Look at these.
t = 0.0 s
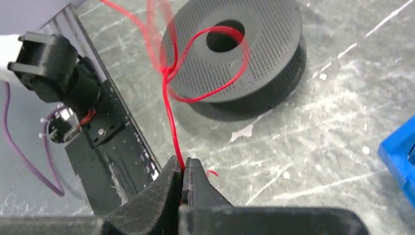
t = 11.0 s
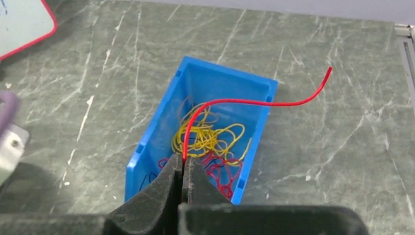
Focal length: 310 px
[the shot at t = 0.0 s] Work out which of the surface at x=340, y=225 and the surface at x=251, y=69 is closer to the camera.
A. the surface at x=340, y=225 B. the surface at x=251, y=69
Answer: A
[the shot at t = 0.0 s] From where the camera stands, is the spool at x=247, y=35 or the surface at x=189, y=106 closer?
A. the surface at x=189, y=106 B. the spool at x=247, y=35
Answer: B
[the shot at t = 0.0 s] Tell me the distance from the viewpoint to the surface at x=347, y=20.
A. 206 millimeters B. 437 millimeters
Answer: B
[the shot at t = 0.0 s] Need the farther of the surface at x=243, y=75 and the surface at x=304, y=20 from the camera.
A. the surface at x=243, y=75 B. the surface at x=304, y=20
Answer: B
